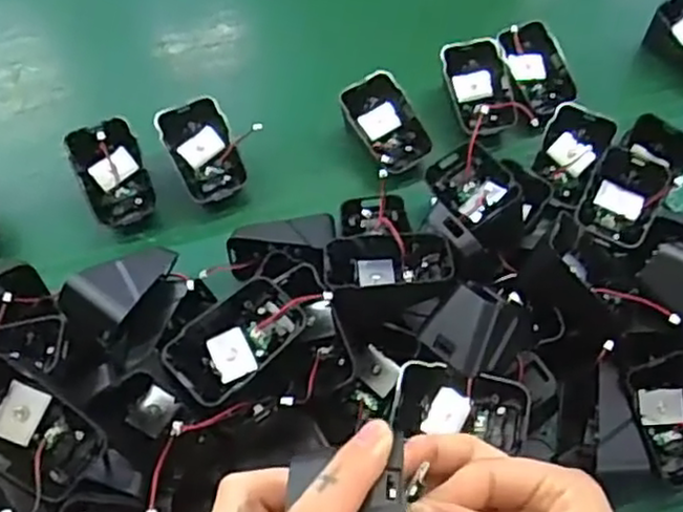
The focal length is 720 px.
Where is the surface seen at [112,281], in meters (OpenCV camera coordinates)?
(-0.126, 0.014, 0.403)

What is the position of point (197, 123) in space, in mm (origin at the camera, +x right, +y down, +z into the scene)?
(-98, -91, 498)

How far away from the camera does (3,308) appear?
41.4 centimetres

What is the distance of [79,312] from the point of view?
40.1 cm

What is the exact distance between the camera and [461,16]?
0.74 meters

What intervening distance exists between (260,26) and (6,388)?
509 millimetres

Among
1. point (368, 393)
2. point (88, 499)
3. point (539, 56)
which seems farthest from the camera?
point (539, 56)

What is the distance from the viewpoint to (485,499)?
0.955 feet

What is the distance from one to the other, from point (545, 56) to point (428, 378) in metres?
0.29

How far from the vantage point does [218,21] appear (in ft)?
2.42

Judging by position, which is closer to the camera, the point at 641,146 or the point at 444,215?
the point at 444,215

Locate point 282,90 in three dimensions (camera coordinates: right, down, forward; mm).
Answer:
(-62, -176, 767)

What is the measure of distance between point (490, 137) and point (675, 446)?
0.24 metres

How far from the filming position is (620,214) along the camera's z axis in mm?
441

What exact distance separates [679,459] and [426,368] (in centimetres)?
16.2

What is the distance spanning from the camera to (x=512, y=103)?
51.4 centimetres

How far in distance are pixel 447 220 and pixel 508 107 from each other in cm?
15.1

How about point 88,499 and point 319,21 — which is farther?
point 319,21

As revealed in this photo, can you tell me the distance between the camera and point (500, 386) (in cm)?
38.3

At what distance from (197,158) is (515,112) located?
227 mm

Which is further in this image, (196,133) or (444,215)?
(196,133)

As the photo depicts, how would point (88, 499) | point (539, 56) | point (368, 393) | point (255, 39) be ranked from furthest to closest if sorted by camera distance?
point (255, 39), point (539, 56), point (368, 393), point (88, 499)

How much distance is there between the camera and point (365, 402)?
414 millimetres
